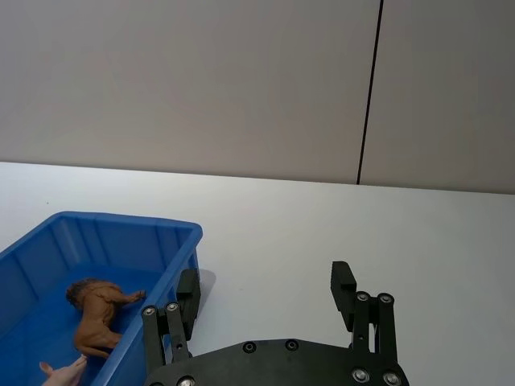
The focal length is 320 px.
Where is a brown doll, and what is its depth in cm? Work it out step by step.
Location: (99, 297)
Endpoints: (89, 355), (108, 282)
Apparent size = √((108 - 89)² + (355 - 282)²) = 75 px
True size ≈ 6.5 cm
Depth = focal length · true size / apparent size = 320 · 6.5 / 75 = 27.7 cm
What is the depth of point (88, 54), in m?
0.513
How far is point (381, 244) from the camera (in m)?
0.404
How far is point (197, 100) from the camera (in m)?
0.524
